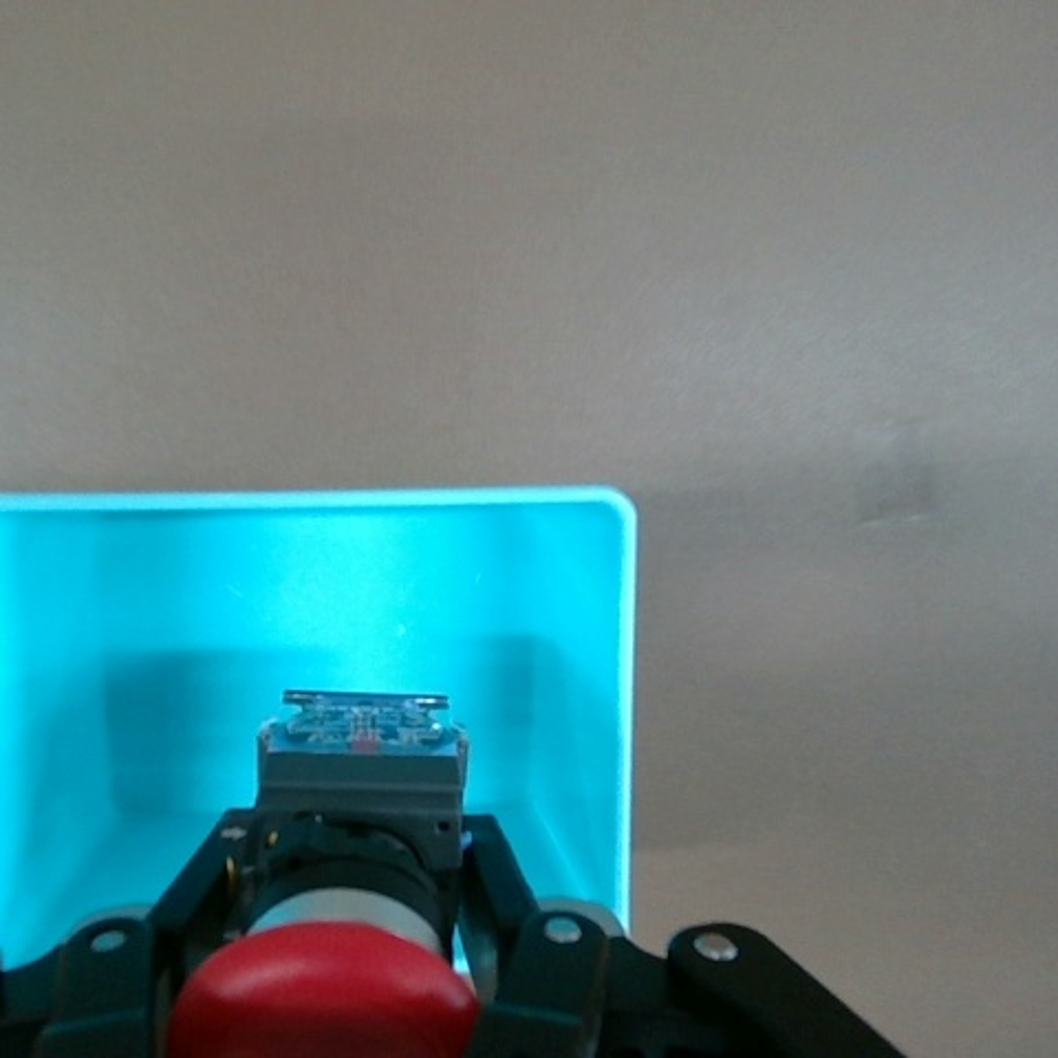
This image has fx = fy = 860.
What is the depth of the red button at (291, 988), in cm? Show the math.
Actual size ≈ 3.3 cm
Edges: (184, 988), (470, 988)
Size in pixels = 470 - 184 = 286 px
Distance = focal length * actual size / size in pixels = 860 * 3.3 / 286 = 9.9 cm
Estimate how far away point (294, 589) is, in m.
0.247
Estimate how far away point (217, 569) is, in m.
0.245
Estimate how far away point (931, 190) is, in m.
0.244
